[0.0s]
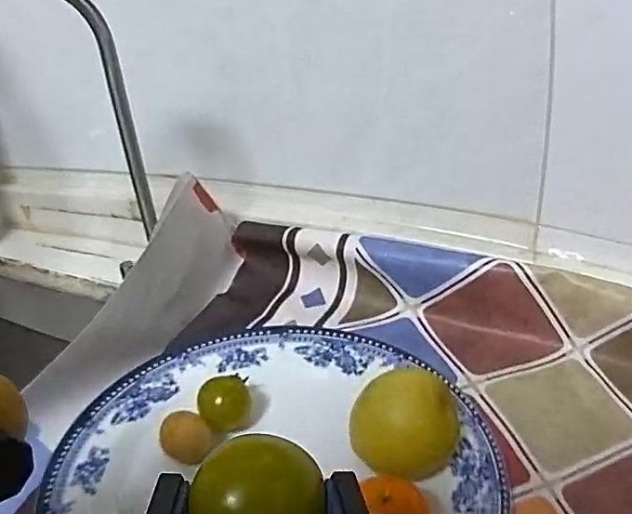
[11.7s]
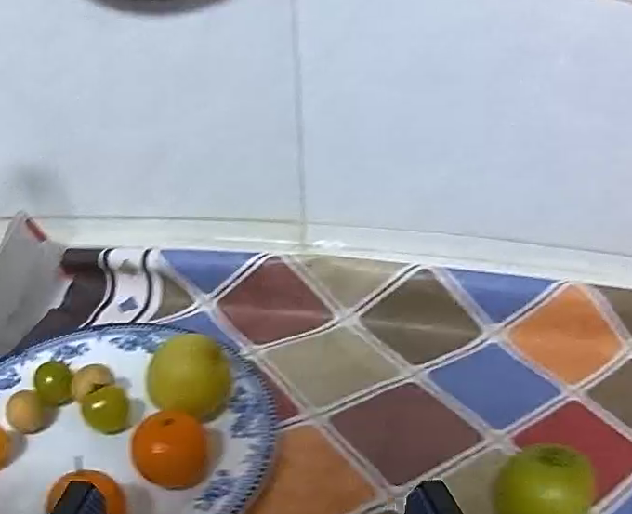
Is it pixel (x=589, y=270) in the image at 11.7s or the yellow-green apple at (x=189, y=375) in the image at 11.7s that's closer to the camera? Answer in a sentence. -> For pixel (x=589, y=270) in the image at 11.7s versus the yellow-green apple at (x=189, y=375) in the image at 11.7s, closer to the camera is the yellow-green apple at (x=189, y=375) in the image at 11.7s.
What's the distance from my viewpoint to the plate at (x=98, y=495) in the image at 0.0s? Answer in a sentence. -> The depth at the plate at (x=98, y=495) in the image at 0.0s is 242 mm.
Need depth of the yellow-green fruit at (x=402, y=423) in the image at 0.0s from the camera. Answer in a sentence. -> Along the camera's viewing axis, the yellow-green fruit at (x=402, y=423) in the image at 0.0s is 234 mm out.
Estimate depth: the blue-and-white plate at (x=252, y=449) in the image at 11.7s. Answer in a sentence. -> The photo places the blue-and-white plate at (x=252, y=449) in the image at 11.7s at a depth of 291 mm.
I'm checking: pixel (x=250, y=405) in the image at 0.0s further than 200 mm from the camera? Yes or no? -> Yes.
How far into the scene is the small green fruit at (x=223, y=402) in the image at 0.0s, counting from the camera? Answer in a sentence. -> From where the picture was taken, the small green fruit at (x=223, y=402) in the image at 0.0s is about 276 mm away.
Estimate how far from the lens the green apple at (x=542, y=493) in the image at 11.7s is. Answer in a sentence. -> Relative to the camera, the green apple at (x=542, y=493) in the image at 11.7s sits at a depth of 227 mm.
